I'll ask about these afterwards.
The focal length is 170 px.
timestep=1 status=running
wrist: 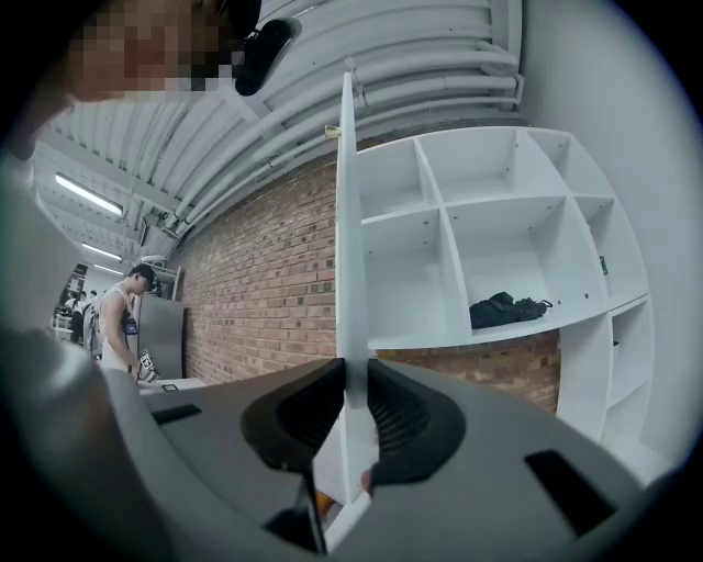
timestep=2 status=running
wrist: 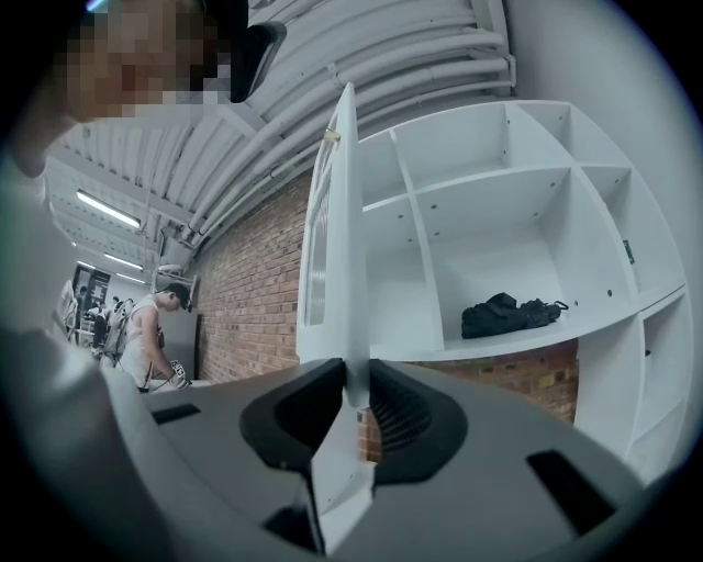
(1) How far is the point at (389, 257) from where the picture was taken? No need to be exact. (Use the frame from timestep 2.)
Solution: 566mm, roughly.
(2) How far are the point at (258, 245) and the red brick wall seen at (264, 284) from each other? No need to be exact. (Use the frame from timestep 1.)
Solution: About 330mm, straight-line.
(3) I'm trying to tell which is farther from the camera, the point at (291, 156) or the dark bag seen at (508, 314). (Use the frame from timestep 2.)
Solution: My answer is the point at (291, 156).
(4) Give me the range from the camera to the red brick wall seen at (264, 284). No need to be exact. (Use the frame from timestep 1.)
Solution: It's roughly 960mm from the lens.
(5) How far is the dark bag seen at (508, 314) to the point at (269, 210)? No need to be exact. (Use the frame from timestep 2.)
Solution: ~1626mm
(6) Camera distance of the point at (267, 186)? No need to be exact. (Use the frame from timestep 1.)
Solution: 1285mm.
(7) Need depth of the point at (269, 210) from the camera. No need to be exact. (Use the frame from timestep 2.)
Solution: Somewhere near 1294mm.
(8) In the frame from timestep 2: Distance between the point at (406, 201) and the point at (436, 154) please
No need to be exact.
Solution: They're about 358mm apart.
